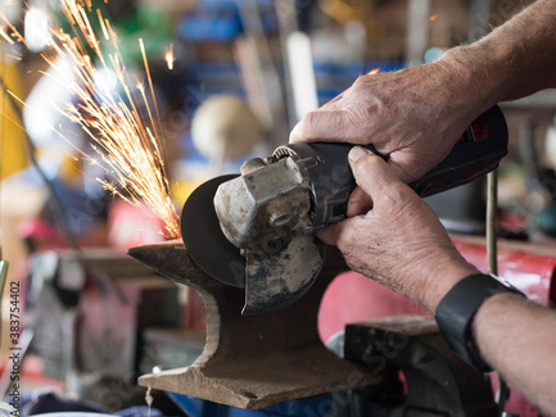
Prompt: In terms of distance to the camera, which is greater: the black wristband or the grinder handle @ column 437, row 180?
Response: The grinder handle

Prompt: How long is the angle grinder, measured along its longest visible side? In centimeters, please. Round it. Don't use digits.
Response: Thirty-one centimetres

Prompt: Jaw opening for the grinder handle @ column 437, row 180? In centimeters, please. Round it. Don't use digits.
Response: Seven centimetres

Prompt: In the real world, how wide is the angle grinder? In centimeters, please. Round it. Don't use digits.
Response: Twelve centimetres

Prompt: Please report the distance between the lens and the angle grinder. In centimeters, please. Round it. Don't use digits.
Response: Ninety-two centimetres

